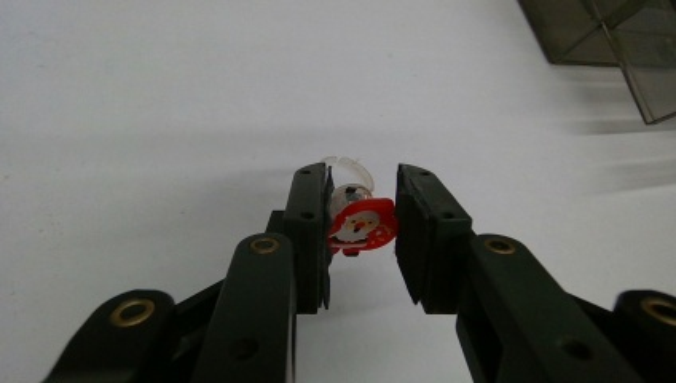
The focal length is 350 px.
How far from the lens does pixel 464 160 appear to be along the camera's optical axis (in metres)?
0.18

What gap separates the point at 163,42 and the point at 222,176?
0.232ft

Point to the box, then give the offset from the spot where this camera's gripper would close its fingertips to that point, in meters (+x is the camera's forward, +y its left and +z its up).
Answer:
(614, 48), offset (0.093, -0.157, 0.093)

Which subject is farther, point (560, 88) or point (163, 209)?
point (560, 88)

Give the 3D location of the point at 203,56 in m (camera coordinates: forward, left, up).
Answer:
(0.161, 0.063, 0.063)

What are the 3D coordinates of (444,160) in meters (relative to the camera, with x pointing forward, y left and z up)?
(0.180, -0.055, 0.016)

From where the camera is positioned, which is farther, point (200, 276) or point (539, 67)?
point (539, 67)

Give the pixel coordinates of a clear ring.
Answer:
(362, 224)

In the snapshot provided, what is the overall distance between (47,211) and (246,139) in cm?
7.6

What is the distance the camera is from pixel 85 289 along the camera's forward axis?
11.6cm

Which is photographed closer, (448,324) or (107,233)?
(107,233)

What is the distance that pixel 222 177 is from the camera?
0.14m

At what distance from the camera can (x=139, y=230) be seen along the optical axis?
127 millimetres

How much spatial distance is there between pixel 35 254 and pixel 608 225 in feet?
0.89

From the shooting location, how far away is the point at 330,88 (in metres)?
0.18

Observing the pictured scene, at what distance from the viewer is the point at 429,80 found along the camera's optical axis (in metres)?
0.20

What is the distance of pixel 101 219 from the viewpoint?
0.12m

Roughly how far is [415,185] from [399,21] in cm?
15.6

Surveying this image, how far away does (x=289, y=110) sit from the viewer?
0.539 feet
